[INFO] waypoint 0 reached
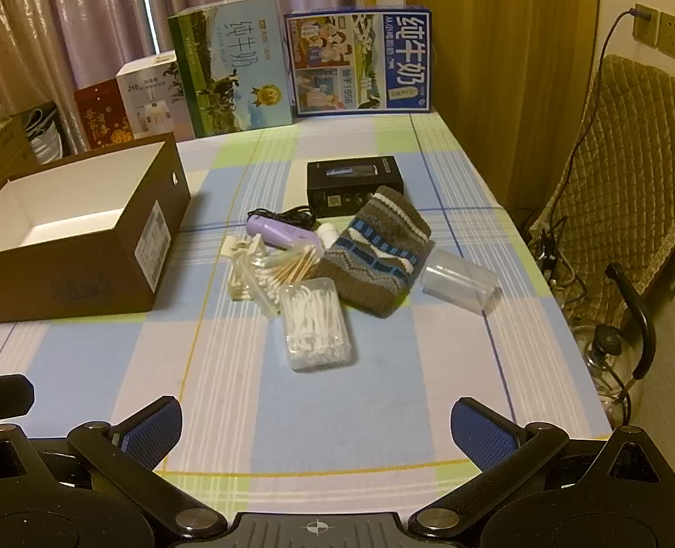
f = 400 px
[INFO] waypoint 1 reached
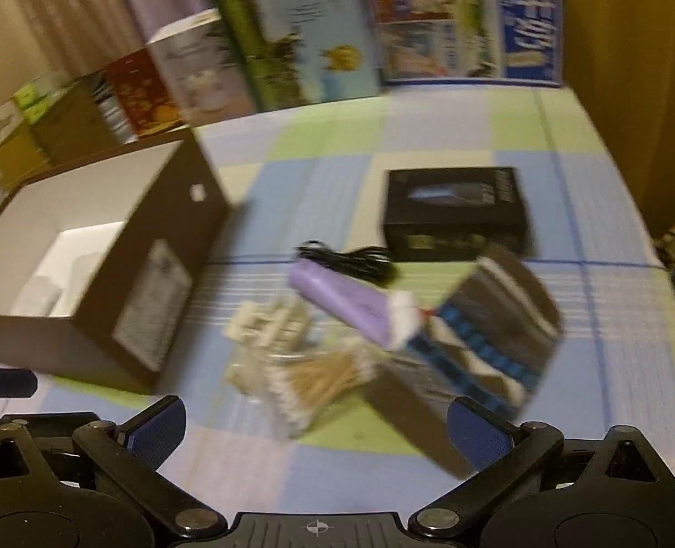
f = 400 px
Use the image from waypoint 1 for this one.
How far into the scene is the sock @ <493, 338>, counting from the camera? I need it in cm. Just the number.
26.2

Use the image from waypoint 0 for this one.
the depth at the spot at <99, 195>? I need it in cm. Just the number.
58.9

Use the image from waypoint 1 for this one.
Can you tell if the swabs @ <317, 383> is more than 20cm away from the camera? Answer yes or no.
yes

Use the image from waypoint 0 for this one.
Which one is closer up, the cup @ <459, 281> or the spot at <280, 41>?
cup @ <459, 281>

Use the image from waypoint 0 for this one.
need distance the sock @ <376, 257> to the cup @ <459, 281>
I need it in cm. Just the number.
9.3

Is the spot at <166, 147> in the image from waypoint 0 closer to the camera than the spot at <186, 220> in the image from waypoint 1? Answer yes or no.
no

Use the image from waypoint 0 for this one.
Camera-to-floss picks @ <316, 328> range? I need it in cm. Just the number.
37.5

